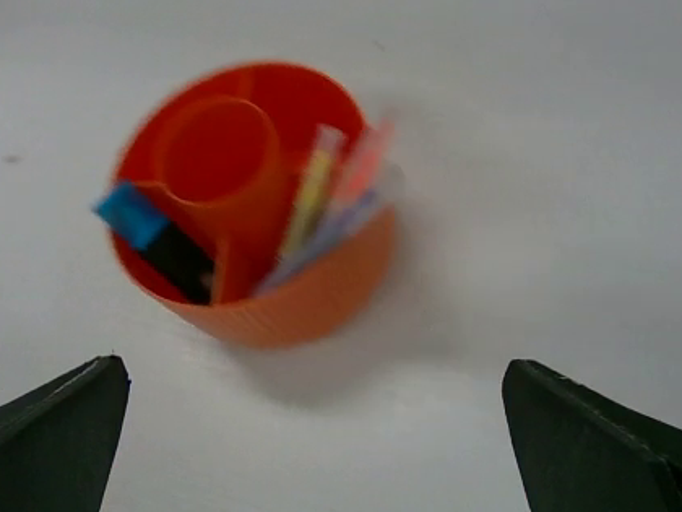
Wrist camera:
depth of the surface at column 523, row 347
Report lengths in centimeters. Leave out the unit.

35.2

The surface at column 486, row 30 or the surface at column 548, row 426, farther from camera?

surface at column 486, row 30

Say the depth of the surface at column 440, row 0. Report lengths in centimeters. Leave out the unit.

46.5

